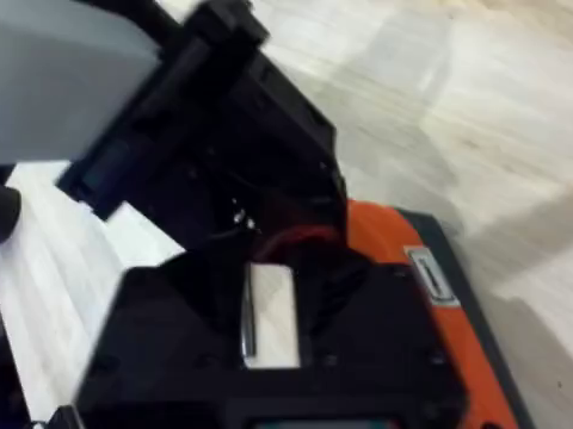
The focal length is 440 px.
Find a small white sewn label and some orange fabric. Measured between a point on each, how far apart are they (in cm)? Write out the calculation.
Small white sewn label: at (429, 272), depth ≈ 23.9 cm
Orange fabric: at (381, 232), depth ≈ 24.5 cm
Offset in the image plane ≈ 3.3 cm
Depth offset = 24.5 - 23.9 = 0.6 cm
Straight-line distance = √(offset in the image plane² + depth offset²) = √(3.3² + 0.6²) = 3.4 cm
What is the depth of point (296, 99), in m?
0.184
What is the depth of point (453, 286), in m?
0.251
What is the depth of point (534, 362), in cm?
23.9
